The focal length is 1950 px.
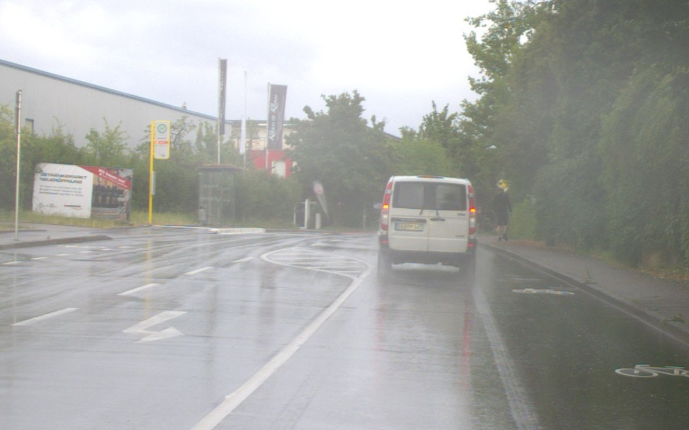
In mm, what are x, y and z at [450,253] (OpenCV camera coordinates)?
(1929, 708, 35504)

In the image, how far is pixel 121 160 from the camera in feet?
248

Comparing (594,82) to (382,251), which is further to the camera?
(594,82)

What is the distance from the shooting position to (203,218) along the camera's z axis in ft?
261

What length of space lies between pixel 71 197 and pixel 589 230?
21175 millimetres

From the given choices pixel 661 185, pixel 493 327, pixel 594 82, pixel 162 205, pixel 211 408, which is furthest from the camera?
pixel 162 205

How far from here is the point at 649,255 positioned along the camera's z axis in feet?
127

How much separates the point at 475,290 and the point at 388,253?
71.4 inches

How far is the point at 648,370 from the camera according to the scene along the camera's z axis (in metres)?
18.4

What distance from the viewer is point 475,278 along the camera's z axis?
3459 centimetres

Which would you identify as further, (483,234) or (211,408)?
(483,234)

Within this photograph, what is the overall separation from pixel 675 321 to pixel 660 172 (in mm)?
14353

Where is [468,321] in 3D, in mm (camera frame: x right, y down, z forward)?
(2264, 1921, 35554)

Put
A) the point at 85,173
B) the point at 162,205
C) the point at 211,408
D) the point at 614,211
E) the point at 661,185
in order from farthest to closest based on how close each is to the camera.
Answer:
1. the point at 162,205
2. the point at 85,173
3. the point at 614,211
4. the point at 661,185
5. the point at 211,408

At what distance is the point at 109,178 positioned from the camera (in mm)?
65643

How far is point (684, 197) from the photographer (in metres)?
35.5

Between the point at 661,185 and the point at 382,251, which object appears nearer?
the point at 382,251

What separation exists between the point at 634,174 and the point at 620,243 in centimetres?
251

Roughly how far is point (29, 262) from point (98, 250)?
5715mm

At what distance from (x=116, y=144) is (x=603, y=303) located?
4727 cm

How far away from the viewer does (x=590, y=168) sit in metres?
49.3

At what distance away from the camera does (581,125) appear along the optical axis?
5065 centimetres

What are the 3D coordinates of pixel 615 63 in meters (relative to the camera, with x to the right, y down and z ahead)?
(6.99, -3.89, 50.24)
